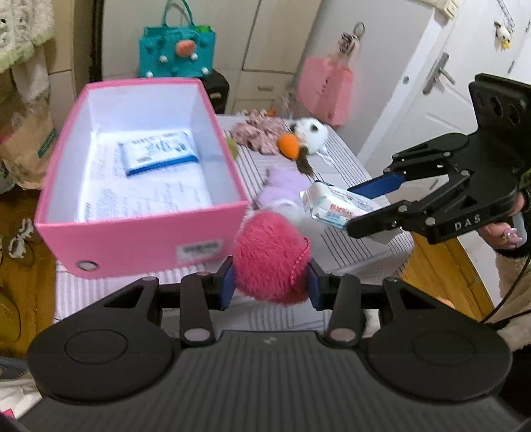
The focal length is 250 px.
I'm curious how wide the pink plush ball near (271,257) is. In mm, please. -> I'd estimate 46 mm.
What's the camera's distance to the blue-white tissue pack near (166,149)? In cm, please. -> Depth: 37.0 cm.
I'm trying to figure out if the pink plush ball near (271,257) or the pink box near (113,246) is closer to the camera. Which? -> The pink plush ball is in front.
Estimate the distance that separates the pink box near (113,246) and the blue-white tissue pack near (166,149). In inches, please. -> My estimate is 8.6 in.
